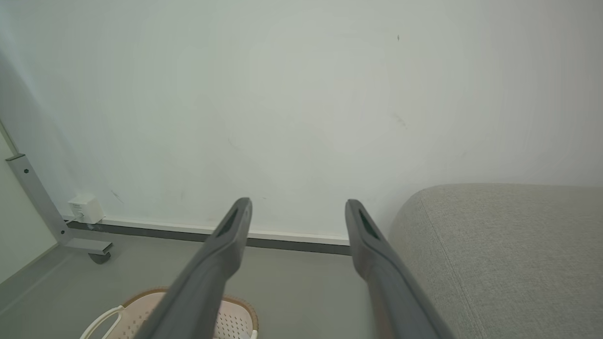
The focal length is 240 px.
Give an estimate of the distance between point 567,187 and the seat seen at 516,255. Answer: 240 mm
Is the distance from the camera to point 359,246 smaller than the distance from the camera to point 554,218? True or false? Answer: true
